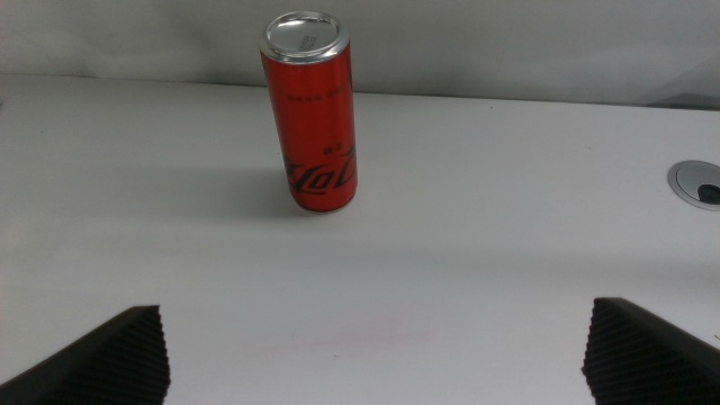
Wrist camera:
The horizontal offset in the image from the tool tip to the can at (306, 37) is 4.0 cm left.
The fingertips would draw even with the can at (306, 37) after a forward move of 23.6 cm.
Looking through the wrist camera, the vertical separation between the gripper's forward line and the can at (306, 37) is 6.0 cm up.
